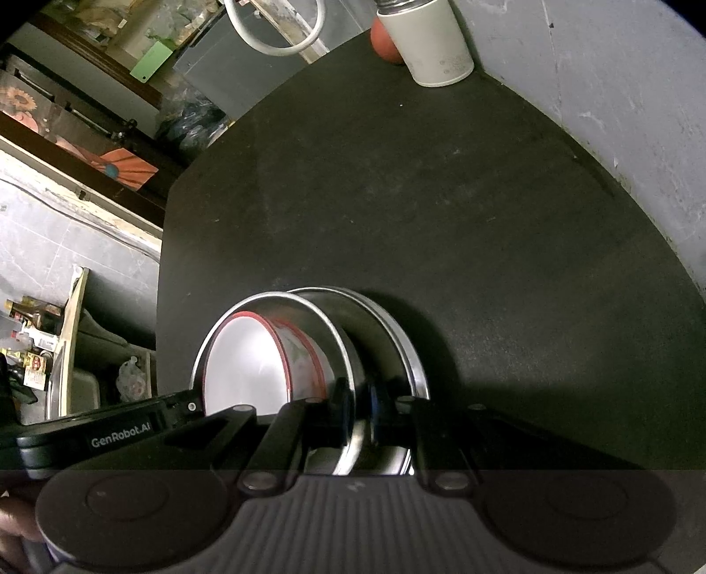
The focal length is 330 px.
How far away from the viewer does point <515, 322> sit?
~18.2 centimetres
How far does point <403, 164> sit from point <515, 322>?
~16.7 centimetres
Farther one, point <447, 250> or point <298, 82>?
Point <298, 82>
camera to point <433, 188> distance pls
~24.3 centimetres
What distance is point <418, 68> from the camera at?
~25.3 centimetres
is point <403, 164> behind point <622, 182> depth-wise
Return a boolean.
True
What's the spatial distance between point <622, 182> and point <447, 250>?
~14.2 centimetres
